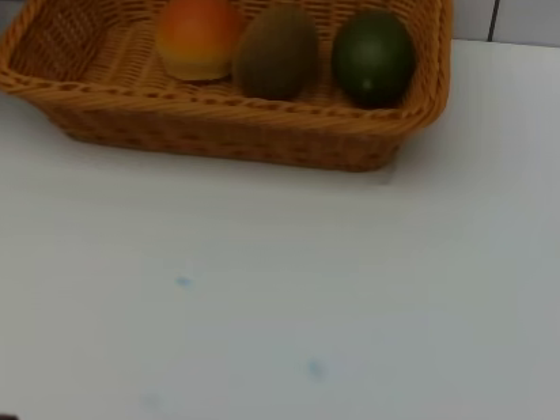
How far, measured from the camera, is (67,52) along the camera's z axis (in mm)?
612

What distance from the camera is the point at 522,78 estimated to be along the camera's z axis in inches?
24.96

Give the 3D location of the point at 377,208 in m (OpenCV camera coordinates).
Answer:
(0.063, -0.001, 0.535)

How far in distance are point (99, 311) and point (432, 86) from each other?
246 mm

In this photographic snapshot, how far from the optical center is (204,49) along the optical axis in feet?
1.95

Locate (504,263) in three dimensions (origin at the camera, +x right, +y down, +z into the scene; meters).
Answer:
(0.137, 0.032, 0.500)

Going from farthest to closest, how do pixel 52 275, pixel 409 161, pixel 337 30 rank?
1. pixel 337 30
2. pixel 409 161
3. pixel 52 275

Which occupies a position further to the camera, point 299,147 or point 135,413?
point 299,147

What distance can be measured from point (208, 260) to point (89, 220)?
84mm

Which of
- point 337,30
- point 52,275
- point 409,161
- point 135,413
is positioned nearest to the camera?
point 135,413

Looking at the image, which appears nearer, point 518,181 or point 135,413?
point 135,413

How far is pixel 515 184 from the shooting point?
0.55 meters

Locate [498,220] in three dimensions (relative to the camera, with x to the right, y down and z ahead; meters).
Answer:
(0.140, 0.007, 0.525)

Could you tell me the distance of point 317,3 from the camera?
0.65 m

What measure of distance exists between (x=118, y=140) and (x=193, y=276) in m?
0.13

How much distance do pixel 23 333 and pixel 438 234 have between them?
9.93 inches

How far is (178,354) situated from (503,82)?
336 millimetres

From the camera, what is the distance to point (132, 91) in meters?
0.52

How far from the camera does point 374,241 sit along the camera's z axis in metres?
0.51

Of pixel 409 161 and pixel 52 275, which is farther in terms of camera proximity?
pixel 409 161

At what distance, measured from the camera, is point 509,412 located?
425 mm

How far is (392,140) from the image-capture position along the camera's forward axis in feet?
1.70
